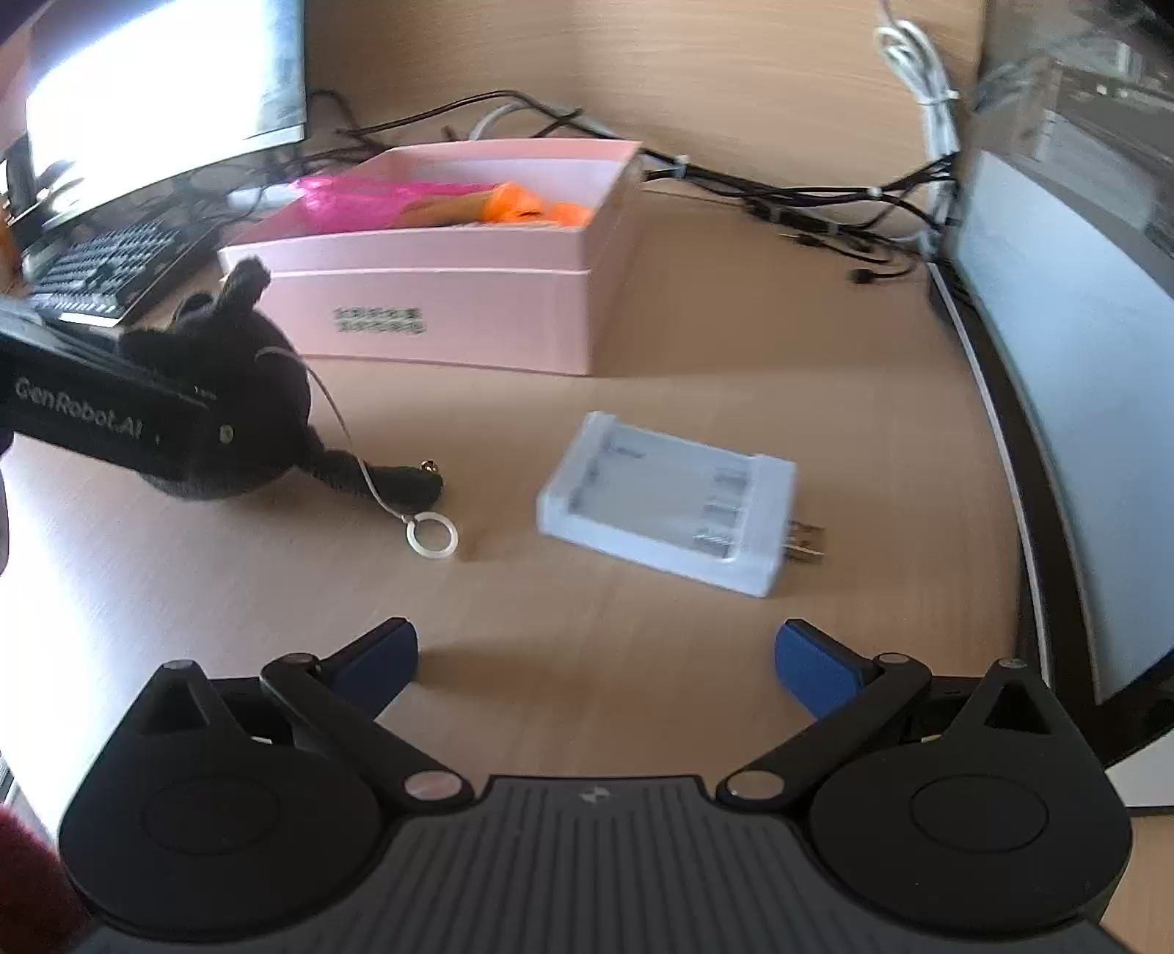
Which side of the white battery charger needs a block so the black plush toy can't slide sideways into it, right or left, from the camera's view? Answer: left
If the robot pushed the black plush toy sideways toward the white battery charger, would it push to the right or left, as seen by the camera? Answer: right
